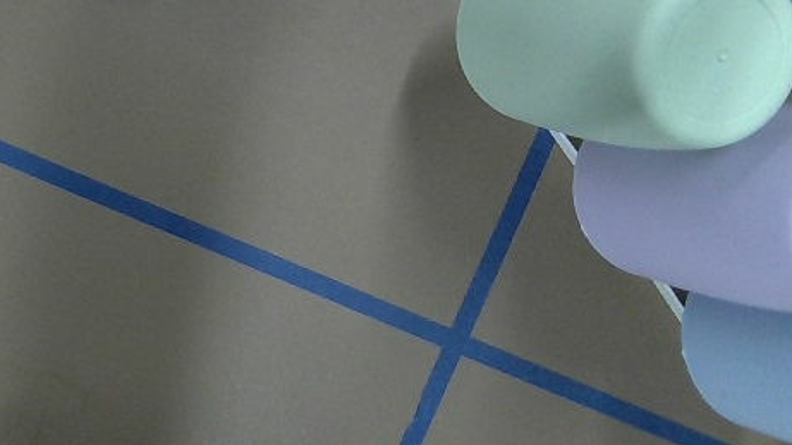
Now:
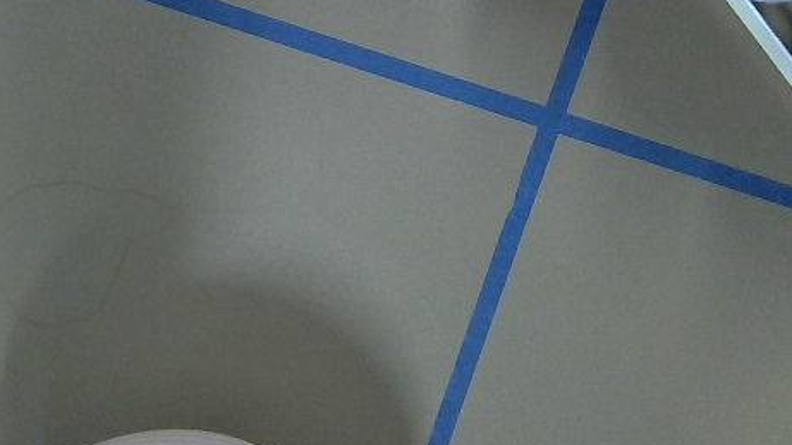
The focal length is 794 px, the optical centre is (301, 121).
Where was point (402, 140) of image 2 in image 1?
[315, 348]
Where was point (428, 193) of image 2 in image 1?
[335, 401]
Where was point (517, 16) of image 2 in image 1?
[431, 243]
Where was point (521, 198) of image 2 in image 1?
[423, 413]
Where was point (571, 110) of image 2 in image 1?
[474, 335]
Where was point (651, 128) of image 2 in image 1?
[550, 357]
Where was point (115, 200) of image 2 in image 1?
[40, 382]
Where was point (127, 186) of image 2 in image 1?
[53, 370]
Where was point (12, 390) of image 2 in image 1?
out of view
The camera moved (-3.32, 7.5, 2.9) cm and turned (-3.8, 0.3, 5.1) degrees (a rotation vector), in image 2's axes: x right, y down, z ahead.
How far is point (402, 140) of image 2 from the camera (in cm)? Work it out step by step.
Same point in image 1: (315, 348)
Lens distortion: small
Corrected for the turn = (315, 348) rotated by (3.8, -0.3, -5.1) degrees = (328, 290)
Disparity in y = 290 - 140 = 150 px
Pixels from centre = 290 - 121 = 169 px
Depth = (focal length * move down - pixels from centre * move ahead) / disparity = (794 * 7.5 - 169 * 2.9) / 150 = (5955 - 490.1) / 150 = 5464.9 / 150 = 36.4 cm
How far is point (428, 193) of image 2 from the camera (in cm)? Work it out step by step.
Same point in image 1: (335, 401)
Lens distortion: small
Corrected for the turn = (335, 401) rotated by (3.8, -0.3, -5.1) degrees = (352, 339)
Disparity in y = 339 - 193 = 146 px
Pixels from centre = 339 - 121 = 218 px
Depth = (focal length * move down - pixels from centre * move ahead) / disparity = (794 * 7.5 - 218 * 2.9) / 146 = (5955 - 632.2) / 146 = 5322.8 / 146 = 36.5 cm
